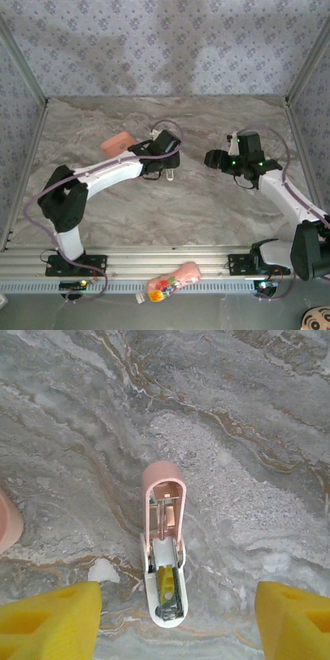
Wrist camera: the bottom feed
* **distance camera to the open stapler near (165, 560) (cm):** 17.7
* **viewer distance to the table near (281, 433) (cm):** 23.0
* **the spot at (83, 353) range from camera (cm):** 21.4
